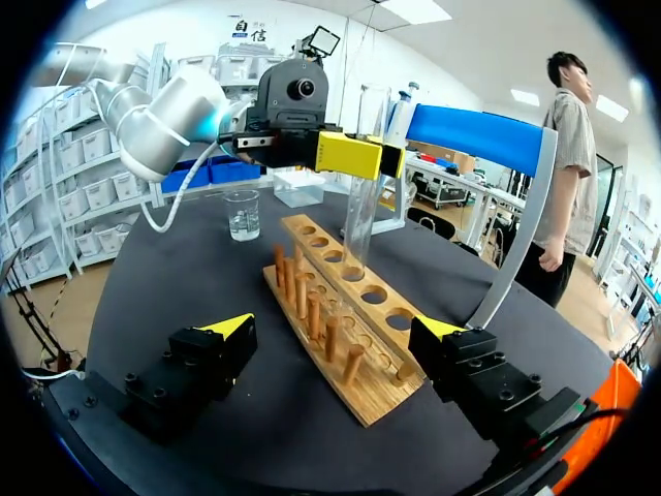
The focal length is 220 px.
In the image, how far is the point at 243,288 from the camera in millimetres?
277

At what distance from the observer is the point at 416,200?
3329 millimetres

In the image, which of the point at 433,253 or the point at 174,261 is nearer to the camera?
the point at 174,261

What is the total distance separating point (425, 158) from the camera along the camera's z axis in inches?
78.44

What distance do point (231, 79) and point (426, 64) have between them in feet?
10.584

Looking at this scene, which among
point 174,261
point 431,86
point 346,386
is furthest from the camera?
point 431,86

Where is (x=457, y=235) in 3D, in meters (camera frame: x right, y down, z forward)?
(1.362, -0.069, 2.164)

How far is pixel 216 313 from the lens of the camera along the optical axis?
0.230 meters

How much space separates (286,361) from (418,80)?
3973mm

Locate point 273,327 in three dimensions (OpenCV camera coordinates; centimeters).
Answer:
(-7.0, 9.8, 22.8)

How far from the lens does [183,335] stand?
0.061m

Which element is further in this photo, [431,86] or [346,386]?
[431,86]

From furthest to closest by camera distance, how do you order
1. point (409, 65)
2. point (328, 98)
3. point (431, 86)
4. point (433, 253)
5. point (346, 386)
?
point (431, 86) > point (409, 65) > point (328, 98) > point (433, 253) > point (346, 386)

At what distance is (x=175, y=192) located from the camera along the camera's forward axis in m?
1.334

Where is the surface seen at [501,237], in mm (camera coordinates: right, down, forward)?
(972, -24, 1002)

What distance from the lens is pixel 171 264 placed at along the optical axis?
0.980 ft

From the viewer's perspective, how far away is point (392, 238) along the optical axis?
0.441 meters

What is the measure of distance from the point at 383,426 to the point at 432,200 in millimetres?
3314

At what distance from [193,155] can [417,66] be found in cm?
349.9

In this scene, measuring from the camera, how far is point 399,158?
0.135 m

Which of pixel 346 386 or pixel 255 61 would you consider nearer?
pixel 346 386

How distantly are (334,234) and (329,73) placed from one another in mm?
2505

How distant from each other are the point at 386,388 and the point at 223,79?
1.953m
